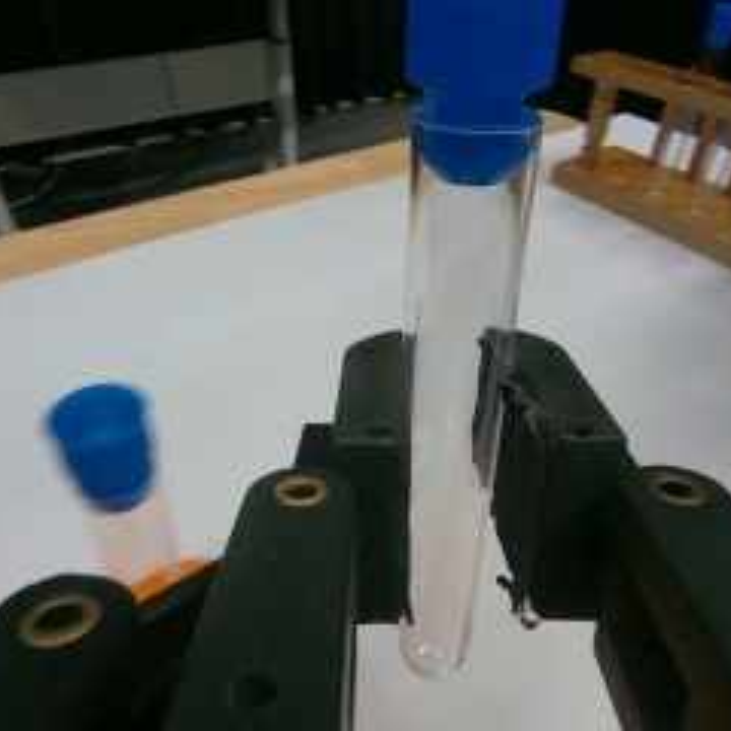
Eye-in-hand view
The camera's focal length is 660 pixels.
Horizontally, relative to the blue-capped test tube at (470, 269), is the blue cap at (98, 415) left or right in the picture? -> Left
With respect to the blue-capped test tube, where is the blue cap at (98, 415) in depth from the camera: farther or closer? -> Farther
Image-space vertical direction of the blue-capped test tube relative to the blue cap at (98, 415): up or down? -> Up
